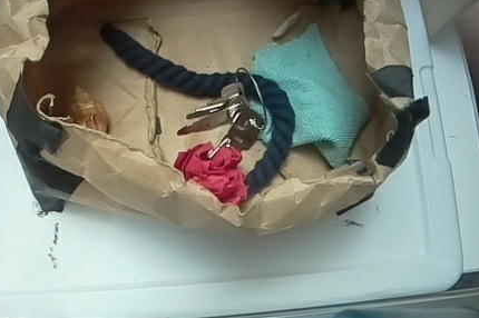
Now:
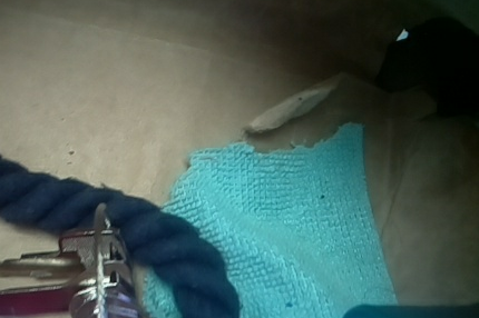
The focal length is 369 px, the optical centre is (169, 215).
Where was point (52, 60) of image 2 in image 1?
[189, 34]
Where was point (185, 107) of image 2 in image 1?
[245, 37]
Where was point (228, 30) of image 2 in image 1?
[253, 1]
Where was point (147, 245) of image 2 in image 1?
[250, 86]
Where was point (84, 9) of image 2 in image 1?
[194, 10]
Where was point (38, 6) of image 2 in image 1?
[176, 14]
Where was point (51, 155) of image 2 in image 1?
[201, 69]
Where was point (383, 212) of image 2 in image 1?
[333, 54]
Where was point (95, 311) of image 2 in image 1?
[238, 114]
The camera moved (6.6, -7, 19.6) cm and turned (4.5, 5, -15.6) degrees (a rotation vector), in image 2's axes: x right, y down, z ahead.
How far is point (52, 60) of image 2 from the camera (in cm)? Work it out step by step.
In image 1: (189, 34)
Lens distortion: small
Without the rotation = (189, 34) rotated by (-4.5, -5, 15.6) degrees = (199, 77)
Disparity in x = 199 - 52 = 147 px
Pixels from centre = 199 - 169 = 30 px
Depth = (focal length × move right - pixels from centre × move ahead) / disparity = (369 × 6.6 - 30 × 19.6) / 147 = (2435.4 - 588) / 147 = 1847.4 / 147 = 12.6 cm
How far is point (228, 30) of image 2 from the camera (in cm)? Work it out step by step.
In image 1: (253, 1)
Lens distortion: too large to triangulate
Depth ≈ 12.7 cm
